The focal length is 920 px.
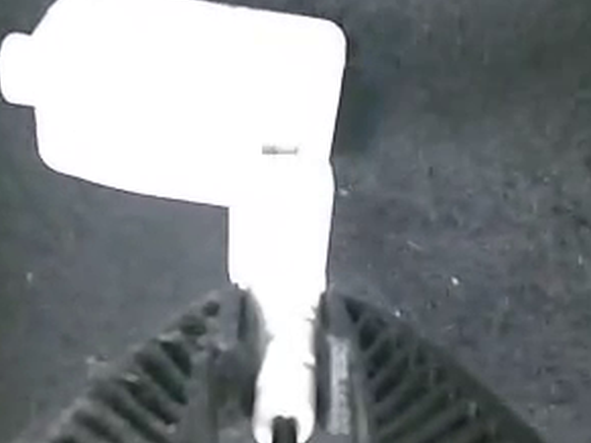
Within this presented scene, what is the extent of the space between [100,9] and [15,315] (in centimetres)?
8.2

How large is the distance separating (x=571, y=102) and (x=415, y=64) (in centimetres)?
2.8

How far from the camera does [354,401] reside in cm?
11.1

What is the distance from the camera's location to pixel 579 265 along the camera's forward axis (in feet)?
0.585

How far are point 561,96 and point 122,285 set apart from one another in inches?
3.74

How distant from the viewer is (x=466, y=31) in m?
0.153

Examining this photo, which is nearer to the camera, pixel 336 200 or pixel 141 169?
pixel 141 169

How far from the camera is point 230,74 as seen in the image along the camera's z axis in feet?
0.440

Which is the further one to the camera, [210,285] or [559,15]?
[210,285]

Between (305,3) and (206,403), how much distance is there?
0.072m

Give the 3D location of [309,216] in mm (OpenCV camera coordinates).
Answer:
(2, -1, 134)

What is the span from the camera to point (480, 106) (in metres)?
0.161

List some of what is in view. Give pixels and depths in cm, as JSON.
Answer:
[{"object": "white plug", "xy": [285, 230], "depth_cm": 13.4}, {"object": "white socket", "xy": [191, 94], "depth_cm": 13.5}]

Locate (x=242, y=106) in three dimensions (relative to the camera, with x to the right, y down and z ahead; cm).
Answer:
(-0.8, -1.7, 13.4)

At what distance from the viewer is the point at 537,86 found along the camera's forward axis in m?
0.157

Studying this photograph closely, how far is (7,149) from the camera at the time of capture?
0.175 m

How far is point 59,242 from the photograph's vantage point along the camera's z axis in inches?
7.35

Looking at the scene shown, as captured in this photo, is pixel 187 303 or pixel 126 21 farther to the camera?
pixel 187 303
